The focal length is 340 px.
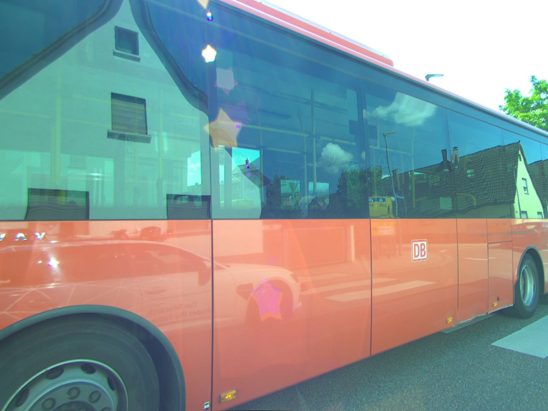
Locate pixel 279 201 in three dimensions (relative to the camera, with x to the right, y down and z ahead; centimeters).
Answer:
(4, -3, 229)

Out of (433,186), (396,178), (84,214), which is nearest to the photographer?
(84,214)

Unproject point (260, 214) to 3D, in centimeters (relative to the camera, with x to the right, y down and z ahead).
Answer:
(-10, 6, 232)

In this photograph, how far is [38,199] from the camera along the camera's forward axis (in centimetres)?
153

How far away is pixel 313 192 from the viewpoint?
2475 millimetres

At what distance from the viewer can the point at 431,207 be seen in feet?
11.8

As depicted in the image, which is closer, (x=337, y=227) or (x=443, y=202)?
(x=337, y=227)

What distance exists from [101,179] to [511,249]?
526cm

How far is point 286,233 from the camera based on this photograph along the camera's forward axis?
95.4 inches

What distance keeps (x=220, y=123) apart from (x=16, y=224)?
3.94 feet

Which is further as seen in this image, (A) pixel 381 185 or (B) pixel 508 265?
(B) pixel 508 265

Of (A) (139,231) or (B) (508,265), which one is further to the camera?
(B) (508,265)

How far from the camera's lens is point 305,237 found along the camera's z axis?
252 centimetres

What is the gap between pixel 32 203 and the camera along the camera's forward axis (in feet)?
4.90

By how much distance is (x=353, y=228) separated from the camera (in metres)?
2.86

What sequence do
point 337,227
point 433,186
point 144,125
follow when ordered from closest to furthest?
1. point 144,125
2. point 337,227
3. point 433,186

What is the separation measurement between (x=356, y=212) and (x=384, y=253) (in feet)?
1.77

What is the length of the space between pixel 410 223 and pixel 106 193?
2.78m

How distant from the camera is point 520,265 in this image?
5.27 metres

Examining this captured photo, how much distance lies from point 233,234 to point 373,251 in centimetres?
141

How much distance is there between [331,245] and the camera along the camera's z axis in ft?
8.77

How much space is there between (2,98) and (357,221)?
11.7ft

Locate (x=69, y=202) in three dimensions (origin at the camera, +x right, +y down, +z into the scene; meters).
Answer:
(-1.00, -0.01, 1.60)
